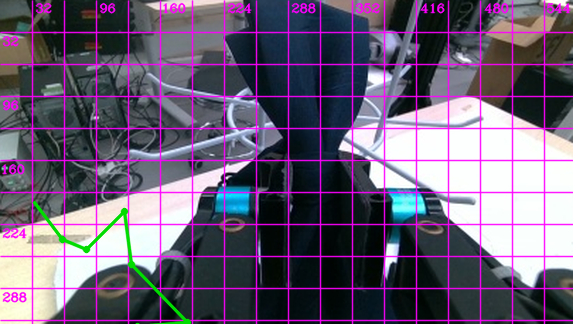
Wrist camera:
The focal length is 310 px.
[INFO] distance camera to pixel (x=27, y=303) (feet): 1.0
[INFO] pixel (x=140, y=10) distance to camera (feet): 4.9
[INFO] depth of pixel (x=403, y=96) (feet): 5.1
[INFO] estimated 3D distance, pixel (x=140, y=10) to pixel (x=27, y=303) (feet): 5.1
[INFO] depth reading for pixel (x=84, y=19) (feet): 7.0
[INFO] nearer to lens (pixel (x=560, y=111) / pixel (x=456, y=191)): pixel (x=456, y=191)
